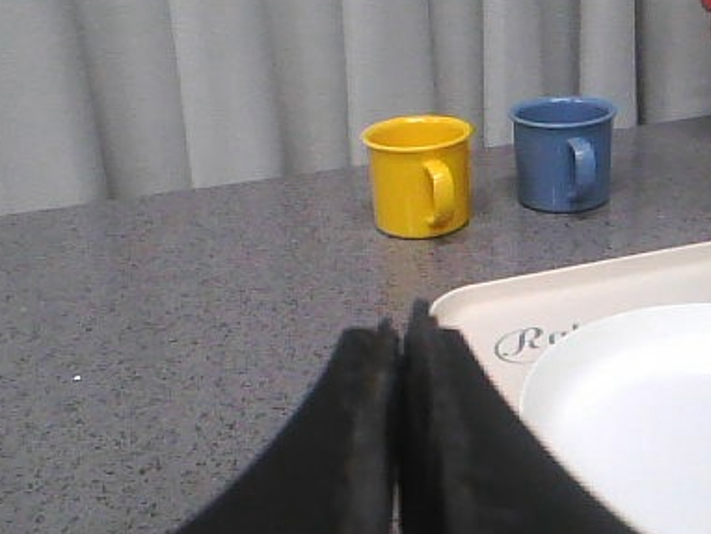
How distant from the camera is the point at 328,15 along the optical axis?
0.753 metres

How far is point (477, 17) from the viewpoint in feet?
2.567

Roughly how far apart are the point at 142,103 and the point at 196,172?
0.071 m

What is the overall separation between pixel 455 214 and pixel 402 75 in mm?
196

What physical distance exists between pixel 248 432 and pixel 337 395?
1.147 ft

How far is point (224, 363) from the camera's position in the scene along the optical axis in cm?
50.2

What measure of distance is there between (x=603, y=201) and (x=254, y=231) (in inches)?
10.17

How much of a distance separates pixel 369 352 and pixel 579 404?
0.335 metres

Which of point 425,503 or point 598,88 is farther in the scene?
point 598,88

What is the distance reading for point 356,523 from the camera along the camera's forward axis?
7.4 cm

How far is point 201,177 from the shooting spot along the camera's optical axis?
2.541 ft

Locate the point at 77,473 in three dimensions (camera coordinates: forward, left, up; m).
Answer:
(0.427, 0.123, -0.091)

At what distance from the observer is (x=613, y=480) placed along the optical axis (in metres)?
0.378

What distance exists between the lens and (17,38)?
27.66 inches

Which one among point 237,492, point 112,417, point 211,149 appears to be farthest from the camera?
point 211,149

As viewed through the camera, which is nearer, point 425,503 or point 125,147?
point 425,503

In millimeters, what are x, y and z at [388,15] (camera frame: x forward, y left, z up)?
(753, -27, 211)

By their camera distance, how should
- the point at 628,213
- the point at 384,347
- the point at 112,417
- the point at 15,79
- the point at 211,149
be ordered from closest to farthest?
the point at 384,347, the point at 112,417, the point at 628,213, the point at 15,79, the point at 211,149

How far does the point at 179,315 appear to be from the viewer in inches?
22.10

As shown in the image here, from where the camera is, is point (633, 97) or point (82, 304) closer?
point (82, 304)

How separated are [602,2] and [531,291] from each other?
36.9 centimetres

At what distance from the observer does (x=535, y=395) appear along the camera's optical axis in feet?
1.359

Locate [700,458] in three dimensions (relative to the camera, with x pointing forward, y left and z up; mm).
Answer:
(385, -145, -80)
